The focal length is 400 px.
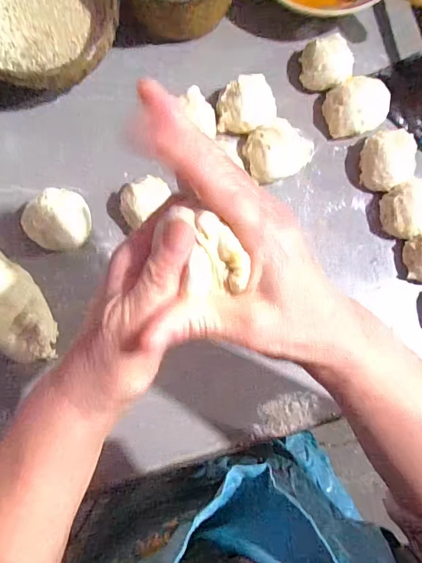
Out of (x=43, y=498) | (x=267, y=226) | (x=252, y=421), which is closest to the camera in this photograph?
(x=267, y=226)

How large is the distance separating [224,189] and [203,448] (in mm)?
283

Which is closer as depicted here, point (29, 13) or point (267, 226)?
point (267, 226)

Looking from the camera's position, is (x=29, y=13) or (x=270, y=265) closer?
(x=270, y=265)

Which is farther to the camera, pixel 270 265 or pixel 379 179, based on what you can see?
pixel 379 179

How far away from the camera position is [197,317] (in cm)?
18.3

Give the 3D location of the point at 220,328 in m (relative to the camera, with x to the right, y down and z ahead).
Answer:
(0.005, 0.022, 0.185)

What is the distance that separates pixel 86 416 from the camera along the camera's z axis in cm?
20.1

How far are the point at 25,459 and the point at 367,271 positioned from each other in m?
0.341

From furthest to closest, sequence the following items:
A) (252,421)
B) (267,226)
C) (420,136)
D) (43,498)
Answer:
(420,136) → (252,421) → (43,498) → (267,226)

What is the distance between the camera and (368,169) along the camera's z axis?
1.309 ft

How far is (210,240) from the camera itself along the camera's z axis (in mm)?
182

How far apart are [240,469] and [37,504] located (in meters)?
0.111

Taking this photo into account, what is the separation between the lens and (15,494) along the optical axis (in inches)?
7.89

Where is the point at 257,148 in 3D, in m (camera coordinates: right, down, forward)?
(0.046, -0.131, 0.391)

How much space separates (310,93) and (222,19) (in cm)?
12.4

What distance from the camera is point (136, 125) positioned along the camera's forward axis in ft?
0.612

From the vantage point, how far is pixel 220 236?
18.2cm

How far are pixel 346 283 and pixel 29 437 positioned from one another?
0.312m

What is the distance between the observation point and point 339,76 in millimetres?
404

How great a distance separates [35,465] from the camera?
0.203 metres

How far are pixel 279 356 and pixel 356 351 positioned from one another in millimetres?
48

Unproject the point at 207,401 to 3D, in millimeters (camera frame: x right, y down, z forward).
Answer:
(-4, 117, 388)
